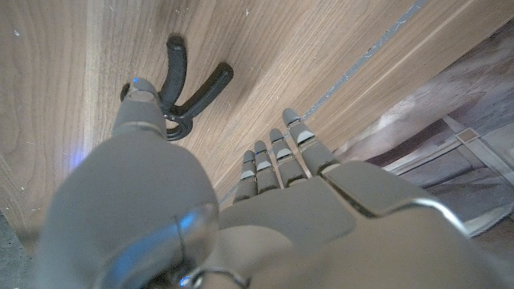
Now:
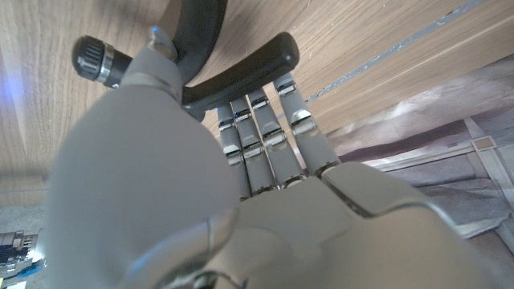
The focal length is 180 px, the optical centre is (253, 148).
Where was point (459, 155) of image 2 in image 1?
[450, 151]
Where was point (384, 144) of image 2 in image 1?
[378, 154]
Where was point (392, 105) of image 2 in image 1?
[375, 120]
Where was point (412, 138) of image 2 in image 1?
[402, 144]
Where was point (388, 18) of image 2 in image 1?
[324, 62]
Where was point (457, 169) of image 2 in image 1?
[453, 165]
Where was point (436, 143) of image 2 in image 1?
[425, 144]
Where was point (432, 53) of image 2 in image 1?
[380, 74]
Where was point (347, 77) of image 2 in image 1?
[316, 105]
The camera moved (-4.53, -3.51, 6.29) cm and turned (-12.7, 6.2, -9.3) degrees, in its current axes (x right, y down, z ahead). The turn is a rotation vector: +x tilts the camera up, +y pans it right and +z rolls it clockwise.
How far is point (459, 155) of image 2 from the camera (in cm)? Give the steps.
Same point in image 1: (450, 151)
Lens distortion: small
With the camera's turn undone = (450, 151) rotated by (12.7, -6.2, 9.3) degrees = (412, 140)
Disparity in x = 412 - 459 = -47 px
Pixels from centre = 412 - 253 = 159 px
Depth = (focal length · move right - pixels from centre · move ahead) / disparity = (180 · (-4.53) - 159 · 6.29) / (-47) = (-815.4 - 1000.11) / (-47) = -1815.51 / (-47) = 38.6 cm
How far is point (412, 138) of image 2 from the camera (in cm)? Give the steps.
Same point in image 1: (402, 144)
Lens distortion: small
With the camera's turn undone = (402, 144) rotated by (12.7, -6.2, 9.3) degrees = (376, 127)
Disparity in x = 376 - 412 = -36 px
Pixels from centre = 376 - 253 = 123 px
Depth = (focal length · move right - pixels from centre · move ahead) / disparity = (180 · (-4.53) - 123 · 6.29) / (-36) = (-815.4 - 773.67) / (-36) = -1589.07 / (-36) = 44.1 cm
